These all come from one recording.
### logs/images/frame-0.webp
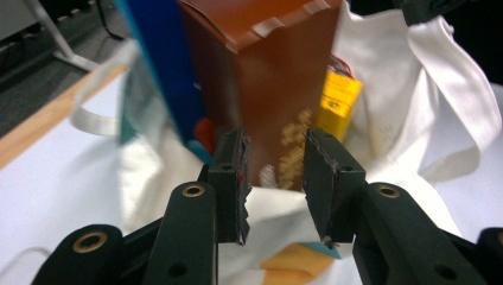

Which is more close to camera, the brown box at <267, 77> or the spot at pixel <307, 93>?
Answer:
the brown box at <267, 77>
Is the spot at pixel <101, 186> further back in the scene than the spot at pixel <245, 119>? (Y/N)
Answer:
Y
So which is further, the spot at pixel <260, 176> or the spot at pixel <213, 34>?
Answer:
That would be the spot at pixel <260, 176>.
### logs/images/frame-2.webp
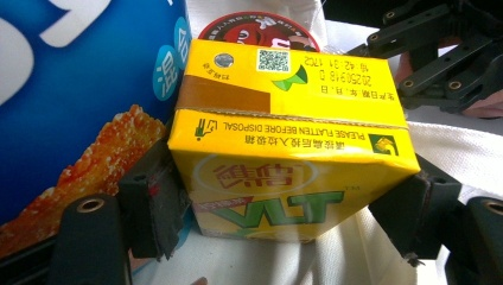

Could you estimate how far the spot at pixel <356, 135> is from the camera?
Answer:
That's 63 millimeters.
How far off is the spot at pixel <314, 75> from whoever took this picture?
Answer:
I'd estimate 71 millimeters.
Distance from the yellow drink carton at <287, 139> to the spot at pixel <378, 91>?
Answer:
I get 30 millimeters.
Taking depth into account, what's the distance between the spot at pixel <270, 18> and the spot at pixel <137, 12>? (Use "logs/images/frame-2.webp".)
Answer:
Around 93 millimeters.
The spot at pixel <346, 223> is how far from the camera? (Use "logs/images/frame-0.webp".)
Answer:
Roughly 79 millimeters from the viewpoint.
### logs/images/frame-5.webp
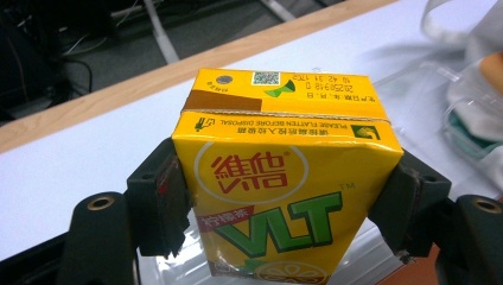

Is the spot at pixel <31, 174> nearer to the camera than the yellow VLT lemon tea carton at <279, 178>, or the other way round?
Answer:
Looks like the yellow VLT lemon tea carton at <279, 178>.
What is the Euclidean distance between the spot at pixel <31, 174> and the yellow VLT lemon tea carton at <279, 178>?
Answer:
The distance is about 290 millimeters.
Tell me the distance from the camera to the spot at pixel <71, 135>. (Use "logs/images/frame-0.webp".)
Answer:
Approximately 319 millimeters.
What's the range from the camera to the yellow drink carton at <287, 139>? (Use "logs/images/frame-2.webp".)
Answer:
62 millimeters, roughly.
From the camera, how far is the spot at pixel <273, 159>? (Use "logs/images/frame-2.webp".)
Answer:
61 millimeters from the camera.
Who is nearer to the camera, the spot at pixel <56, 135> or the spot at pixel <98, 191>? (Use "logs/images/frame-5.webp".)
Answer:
The spot at pixel <98, 191> sits closer.
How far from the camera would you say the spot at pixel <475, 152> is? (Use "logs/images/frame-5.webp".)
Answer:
It's roughly 217 millimeters from the lens.
